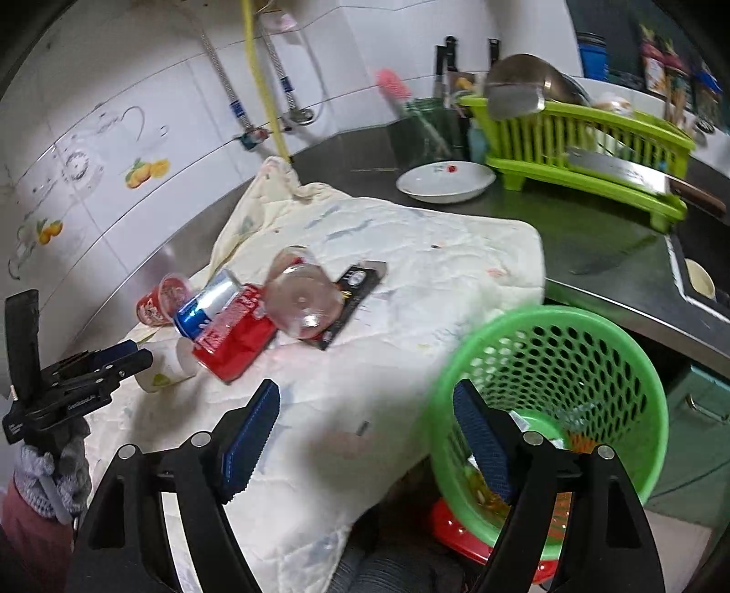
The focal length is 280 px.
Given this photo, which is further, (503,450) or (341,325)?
(341,325)

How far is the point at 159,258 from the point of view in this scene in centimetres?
45.4

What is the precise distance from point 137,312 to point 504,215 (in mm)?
661

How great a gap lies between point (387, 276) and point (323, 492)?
249mm

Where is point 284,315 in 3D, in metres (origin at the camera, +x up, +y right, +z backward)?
(-0.005, -0.070, -0.240)

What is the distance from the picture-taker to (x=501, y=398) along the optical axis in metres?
0.39

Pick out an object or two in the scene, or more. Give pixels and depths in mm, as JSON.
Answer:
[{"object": "small white cup", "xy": [169, 365], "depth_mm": 286}, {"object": "steel bench", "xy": [593, 237], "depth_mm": 294}, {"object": "flat black packet", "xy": [356, 292], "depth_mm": 309}]

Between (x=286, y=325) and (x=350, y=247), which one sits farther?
(x=350, y=247)

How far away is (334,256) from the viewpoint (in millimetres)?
412

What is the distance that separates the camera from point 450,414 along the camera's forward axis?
0.26 metres

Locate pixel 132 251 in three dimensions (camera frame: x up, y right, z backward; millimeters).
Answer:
(121, -470, -419)

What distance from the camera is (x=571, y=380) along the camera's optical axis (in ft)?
1.02

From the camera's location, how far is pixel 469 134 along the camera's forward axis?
0.49 metres

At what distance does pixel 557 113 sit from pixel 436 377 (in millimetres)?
414

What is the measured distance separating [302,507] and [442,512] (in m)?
0.31

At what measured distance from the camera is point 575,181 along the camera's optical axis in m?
0.32

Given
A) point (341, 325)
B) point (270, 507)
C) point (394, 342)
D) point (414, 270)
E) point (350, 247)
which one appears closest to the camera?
point (270, 507)

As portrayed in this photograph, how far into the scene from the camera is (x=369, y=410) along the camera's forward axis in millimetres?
230
